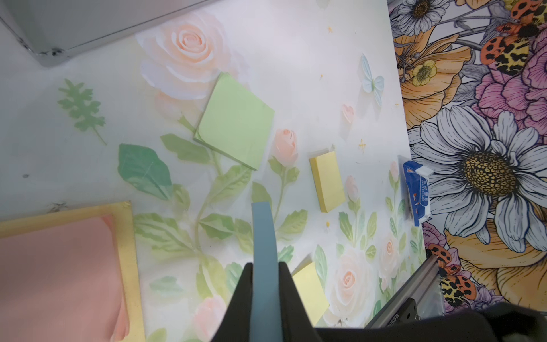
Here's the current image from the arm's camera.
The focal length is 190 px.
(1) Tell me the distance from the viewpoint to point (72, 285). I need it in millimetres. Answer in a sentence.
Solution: That's 114 millimetres.
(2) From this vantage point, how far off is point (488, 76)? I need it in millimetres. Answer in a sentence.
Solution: I'd say 457 millimetres.
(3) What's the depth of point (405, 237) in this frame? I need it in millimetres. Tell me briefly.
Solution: Somewhere near 448 millimetres.
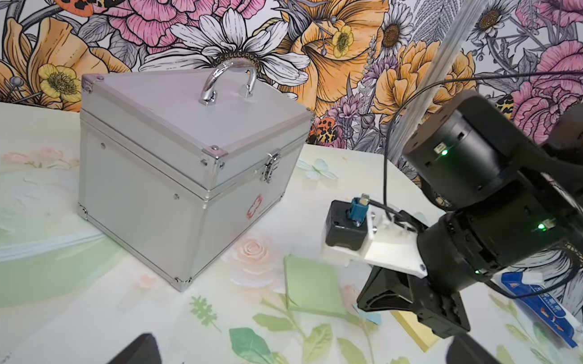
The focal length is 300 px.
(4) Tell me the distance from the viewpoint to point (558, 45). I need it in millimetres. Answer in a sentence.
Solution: That's 624 millimetres.
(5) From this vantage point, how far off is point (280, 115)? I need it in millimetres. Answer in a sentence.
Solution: I'd say 391 millimetres.
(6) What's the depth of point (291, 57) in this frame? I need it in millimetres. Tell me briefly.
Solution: Somewhere near 650 millimetres.
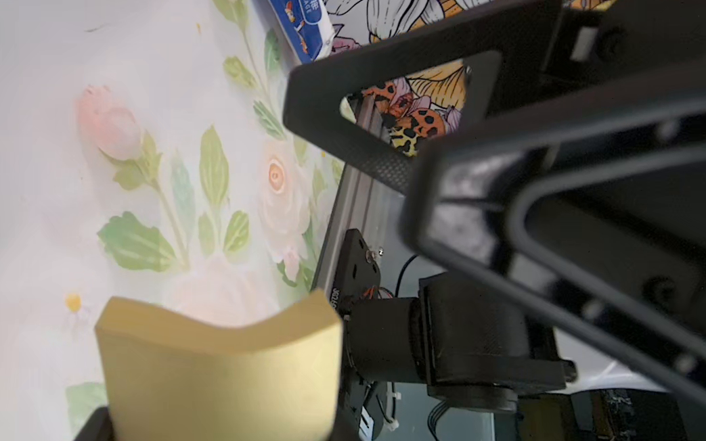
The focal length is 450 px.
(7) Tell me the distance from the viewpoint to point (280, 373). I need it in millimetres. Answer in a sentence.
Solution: That's 80 millimetres.
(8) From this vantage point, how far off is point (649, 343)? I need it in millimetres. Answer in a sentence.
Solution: I'd say 96 millimetres.
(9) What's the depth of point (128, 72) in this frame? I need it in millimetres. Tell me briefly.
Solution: Somewhere near 234 millimetres.
